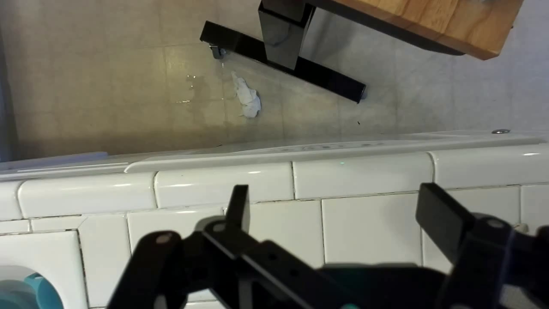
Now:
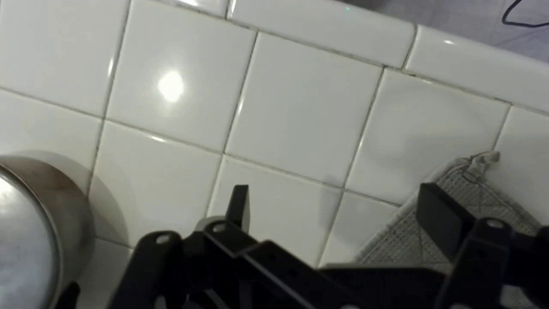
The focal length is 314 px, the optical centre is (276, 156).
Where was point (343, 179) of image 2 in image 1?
hidden
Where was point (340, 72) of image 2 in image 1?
[390, 205]
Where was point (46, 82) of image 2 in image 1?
hidden
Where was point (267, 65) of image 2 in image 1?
[335, 218]
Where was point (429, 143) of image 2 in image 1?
hidden
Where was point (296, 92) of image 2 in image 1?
[363, 229]
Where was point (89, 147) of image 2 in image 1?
out of view
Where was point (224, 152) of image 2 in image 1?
hidden
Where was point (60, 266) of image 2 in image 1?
out of view
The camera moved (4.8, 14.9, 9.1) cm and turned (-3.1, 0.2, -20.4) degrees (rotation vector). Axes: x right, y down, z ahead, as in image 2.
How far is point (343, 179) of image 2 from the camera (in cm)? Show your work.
In image 1: hidden, so can't triangulate
Depth ≈ 27.8 cm
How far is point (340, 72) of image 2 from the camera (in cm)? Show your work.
In image 1: (390, 205)
Lens distortion: small
Corrected for the turn = (390, 205) rotated by (3.1, -0.2, 20.4) degrees = (367, 224)
Shift in y = 224 - 72 = 152 px
Pixels from centre = 224 - 156 = 68 px
Depth = (focal length * move down - pixels from centre * move ahead) / shift = (314 * 14.9 - 68 * 9.1) / 152 = (4678.6 - 618.8) / 152 = 4059.8 / 152 = 26.7 cm
